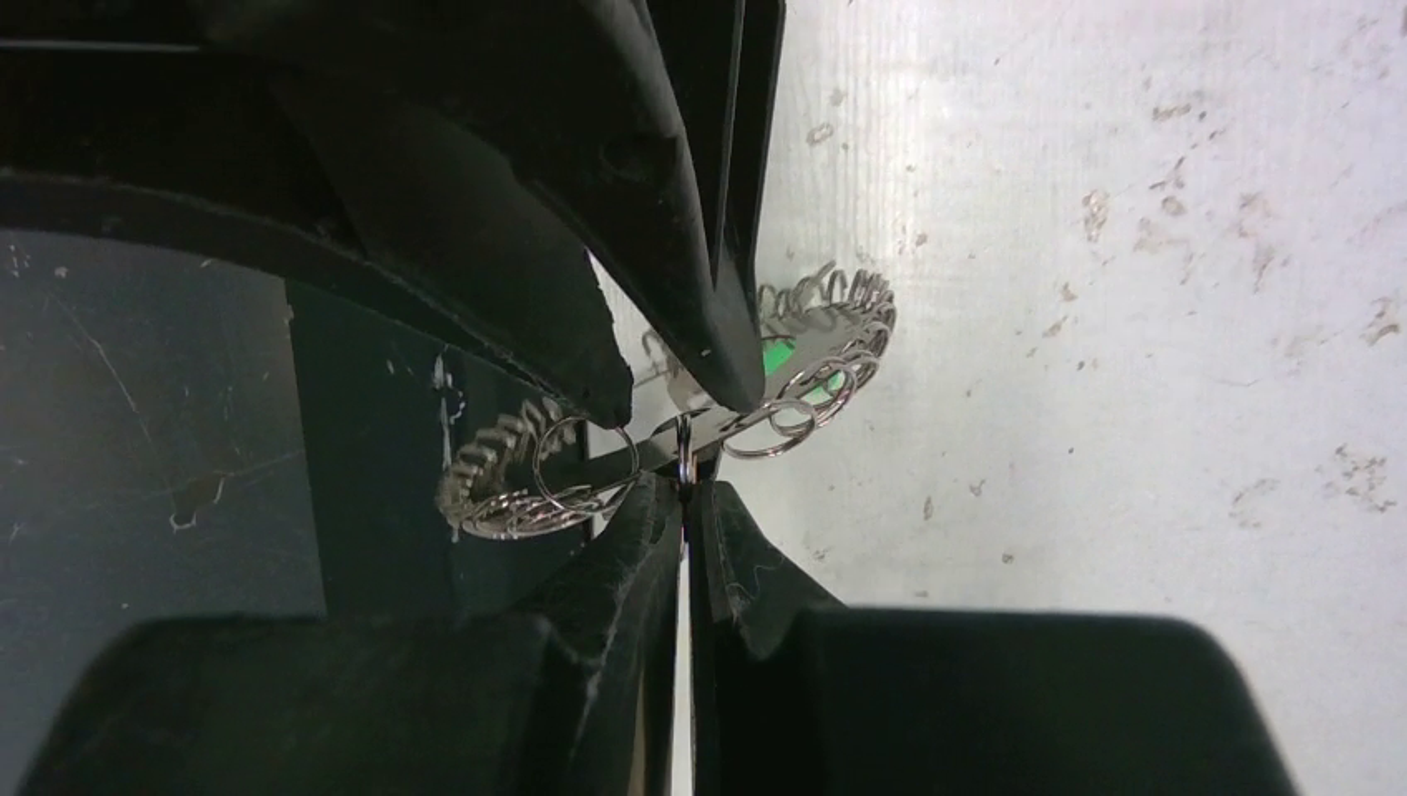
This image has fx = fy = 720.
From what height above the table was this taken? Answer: 0.325 m
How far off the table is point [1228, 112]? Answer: 0.000 m
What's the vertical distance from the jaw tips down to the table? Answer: 0.181 m
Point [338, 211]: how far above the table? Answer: 0.236 m
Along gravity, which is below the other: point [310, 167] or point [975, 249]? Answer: point [975, 249]
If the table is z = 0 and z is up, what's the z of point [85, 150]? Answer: 0.259 m
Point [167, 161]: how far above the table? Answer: 0.253 m
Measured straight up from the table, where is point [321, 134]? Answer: 0.235 m
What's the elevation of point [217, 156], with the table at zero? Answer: 0.248 m
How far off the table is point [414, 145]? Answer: 0.221 m
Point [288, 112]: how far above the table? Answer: 0.238 m
